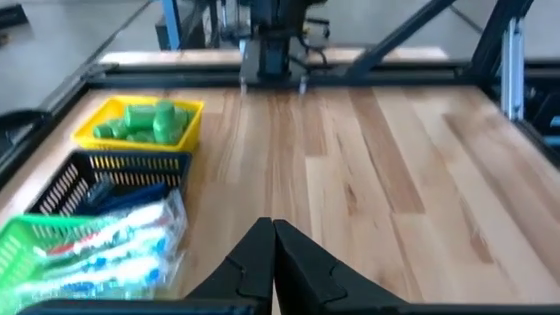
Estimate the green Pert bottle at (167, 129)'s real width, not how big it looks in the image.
roughly 1.2 inches
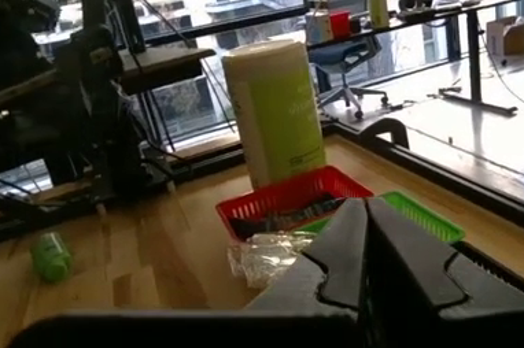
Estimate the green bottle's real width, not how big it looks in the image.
roughly 1.7 inches
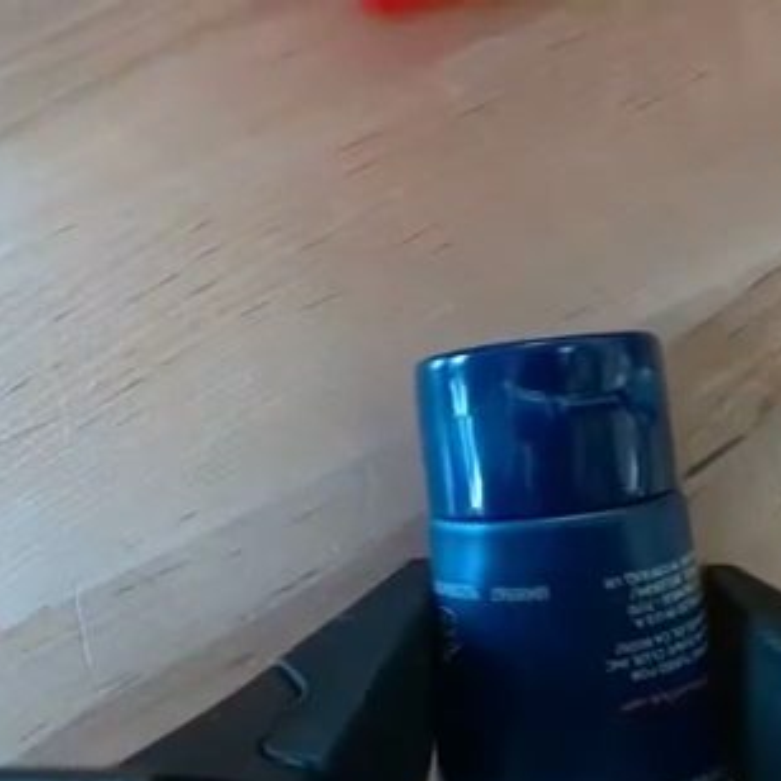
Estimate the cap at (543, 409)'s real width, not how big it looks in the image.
roughly 0.7 inches
